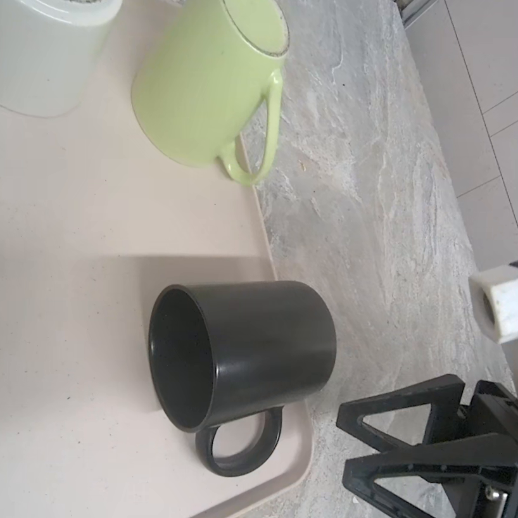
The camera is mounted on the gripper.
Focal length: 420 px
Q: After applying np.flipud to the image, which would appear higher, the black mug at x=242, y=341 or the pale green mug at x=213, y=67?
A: the black mug
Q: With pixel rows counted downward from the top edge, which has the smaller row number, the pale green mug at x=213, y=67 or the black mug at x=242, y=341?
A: the pale green mug
